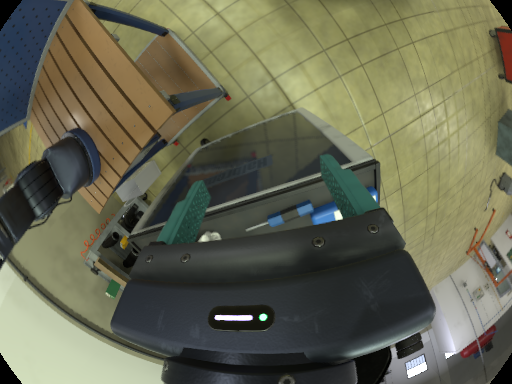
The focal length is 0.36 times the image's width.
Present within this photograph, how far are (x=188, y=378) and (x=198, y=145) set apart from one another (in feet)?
4.446

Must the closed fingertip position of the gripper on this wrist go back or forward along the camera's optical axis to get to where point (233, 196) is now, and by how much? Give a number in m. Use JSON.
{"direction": "forward", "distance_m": 0.286}

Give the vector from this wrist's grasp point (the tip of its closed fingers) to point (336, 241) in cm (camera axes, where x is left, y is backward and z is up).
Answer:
(-2.2, 9.7, -2.9)

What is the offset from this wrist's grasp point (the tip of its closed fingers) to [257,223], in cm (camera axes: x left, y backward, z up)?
(0.1, -26.6, -8.5)

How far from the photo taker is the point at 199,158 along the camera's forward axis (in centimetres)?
89.7

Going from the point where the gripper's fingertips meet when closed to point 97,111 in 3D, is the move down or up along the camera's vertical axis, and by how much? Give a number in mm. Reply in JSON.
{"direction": "up", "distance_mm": 208}

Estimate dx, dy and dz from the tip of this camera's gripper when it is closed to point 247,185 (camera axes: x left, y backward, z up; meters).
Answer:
(0.026, -0.303, 0.004)

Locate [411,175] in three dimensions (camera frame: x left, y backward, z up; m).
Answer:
(-1.506, -1.309, 0.160)

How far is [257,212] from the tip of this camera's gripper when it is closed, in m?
0.254

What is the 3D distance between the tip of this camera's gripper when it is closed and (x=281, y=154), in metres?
0.397

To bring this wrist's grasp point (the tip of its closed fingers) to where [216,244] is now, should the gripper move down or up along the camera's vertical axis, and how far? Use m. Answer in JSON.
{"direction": "down", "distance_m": 0.033}

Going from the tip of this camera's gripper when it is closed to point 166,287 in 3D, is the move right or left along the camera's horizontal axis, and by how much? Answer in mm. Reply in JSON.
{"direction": "left", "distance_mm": 37}

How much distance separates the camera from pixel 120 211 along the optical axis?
3.818ft

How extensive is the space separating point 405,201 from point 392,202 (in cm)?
20.1

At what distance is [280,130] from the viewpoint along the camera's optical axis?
74.1cm

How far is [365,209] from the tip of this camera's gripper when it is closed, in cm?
9.1

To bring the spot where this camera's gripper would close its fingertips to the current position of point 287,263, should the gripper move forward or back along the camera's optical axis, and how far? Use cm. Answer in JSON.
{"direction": "back", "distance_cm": 9.8}

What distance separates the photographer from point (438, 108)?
913 mm

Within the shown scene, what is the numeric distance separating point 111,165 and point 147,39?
3.604 feet

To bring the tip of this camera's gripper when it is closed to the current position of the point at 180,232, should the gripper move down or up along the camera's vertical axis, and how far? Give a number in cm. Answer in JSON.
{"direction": "down", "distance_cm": 3.8}
